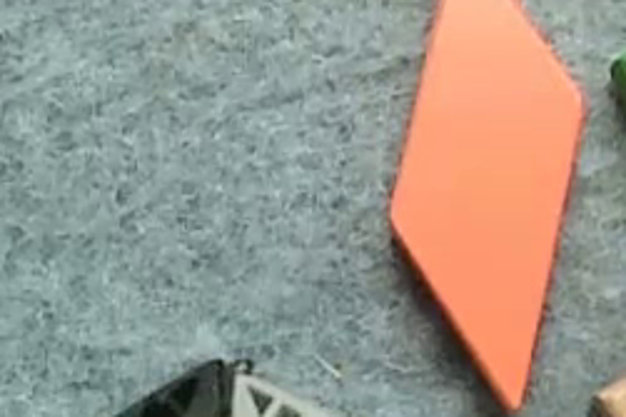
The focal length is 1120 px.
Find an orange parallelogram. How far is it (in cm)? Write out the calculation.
Position in the image: (495, 128)
Opposite edges: (404, 153), (567, 189)
Apparent size = √((567 - 404)² + (189 - 153)²) = 167 px
Real size ≈ 2.5 cm
Distance = focal length · real size / apparent size = 1120 · 2.5 / 167 = 16.8 cm
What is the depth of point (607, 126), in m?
0.180
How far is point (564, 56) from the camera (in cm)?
18.3
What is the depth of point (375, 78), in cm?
18.4
